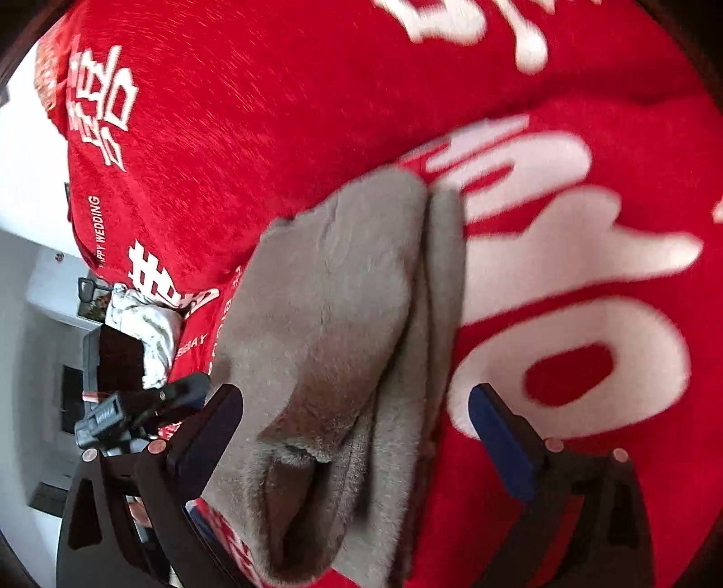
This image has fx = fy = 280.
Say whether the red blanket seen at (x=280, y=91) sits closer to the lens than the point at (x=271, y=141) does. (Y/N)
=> Y
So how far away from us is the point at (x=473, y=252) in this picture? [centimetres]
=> 15.0 centimetres
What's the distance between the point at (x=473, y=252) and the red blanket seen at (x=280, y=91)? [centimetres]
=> 18.5 centimetres
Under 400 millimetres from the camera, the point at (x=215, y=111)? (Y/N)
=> Y
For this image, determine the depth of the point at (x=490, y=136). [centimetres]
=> 17.4 centimetres
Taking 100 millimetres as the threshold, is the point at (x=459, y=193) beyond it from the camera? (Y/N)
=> Y
